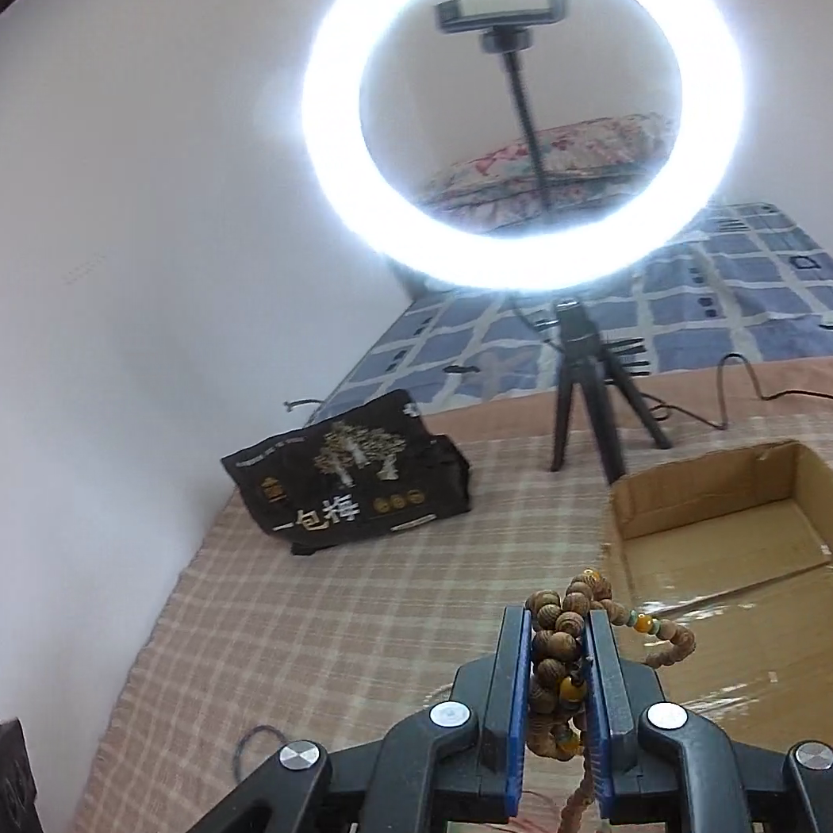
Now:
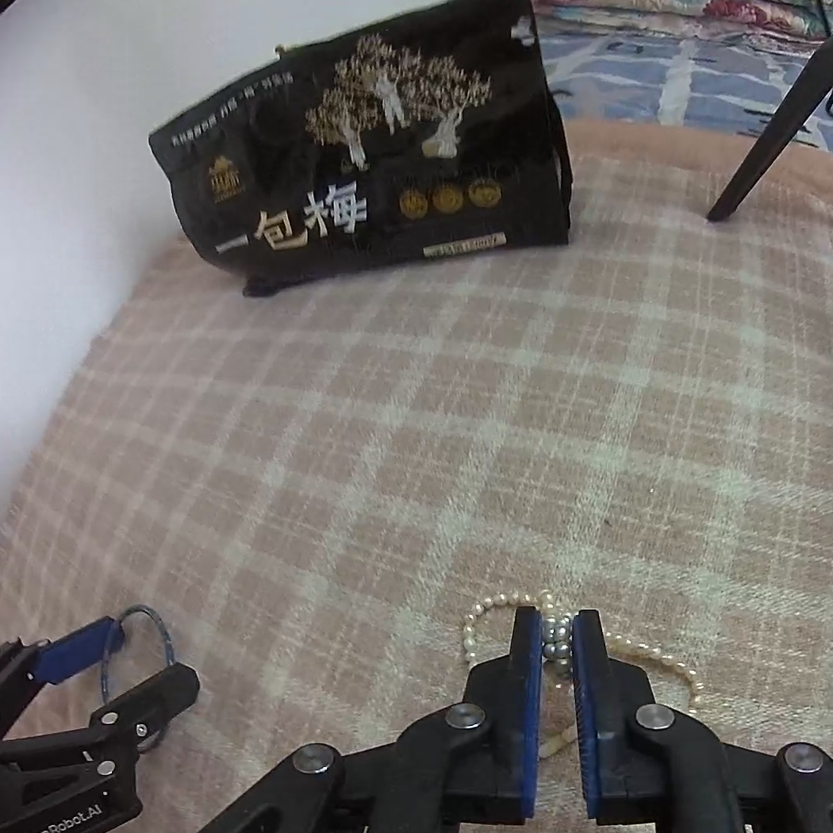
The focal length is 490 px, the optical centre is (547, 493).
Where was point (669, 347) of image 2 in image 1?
[514, 566]
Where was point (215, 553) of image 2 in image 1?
[304, 694]
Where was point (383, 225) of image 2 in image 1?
[368, 516]
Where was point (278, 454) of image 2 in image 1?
[333, 644]
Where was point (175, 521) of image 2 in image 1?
[278, 682]
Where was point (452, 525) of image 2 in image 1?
[418, 666]
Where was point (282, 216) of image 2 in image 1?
[312, 513]
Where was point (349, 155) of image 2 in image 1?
[341, 479]
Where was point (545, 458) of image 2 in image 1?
[456, 631]
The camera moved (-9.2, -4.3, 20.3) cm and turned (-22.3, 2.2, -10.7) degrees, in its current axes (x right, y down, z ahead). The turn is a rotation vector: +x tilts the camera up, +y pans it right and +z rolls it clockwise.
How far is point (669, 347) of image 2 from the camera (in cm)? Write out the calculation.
Match in image 1: (514, 566)
Lens distortion: small
With the camera's turn undone = (514, 566) rotated by (22.3, -2.2, 10.7) degrees = (499, 364)
Disparity in x = 499 - 669 = -170 px
Pixels from centre = 499 - 547 = -48 px
Depth = (focal length * move right - pixels from centre * move ahead) / disparity = (490 * (-9.2) - (-48) * 20.3) / (-170) = (-4508 - (-974.4)) / (-170) = -3533.6 / (-170) = 20.8 cm
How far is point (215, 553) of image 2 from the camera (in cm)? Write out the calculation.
Match in image 1: (304, 694)
Lens distortion: too large to triangulate
Estimated depth ≈ 18.2 cm
